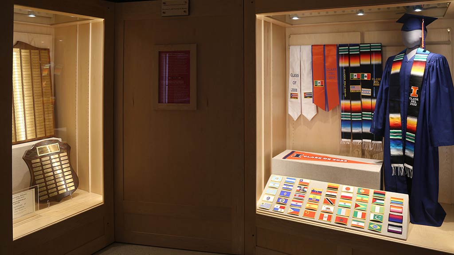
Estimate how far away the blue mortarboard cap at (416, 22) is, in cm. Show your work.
Edge pixels: (396, 21), (437, 18)
Real size ≈ 31.8 cm
Size in pixels = sqrt((437 - 396)^2 + (21 - 18)^2) = 41 px
Focal length ≈ 360 px
Depth = focal length * real size / size in pixels = 360 * 31.8 / 41 = 279.2 cm
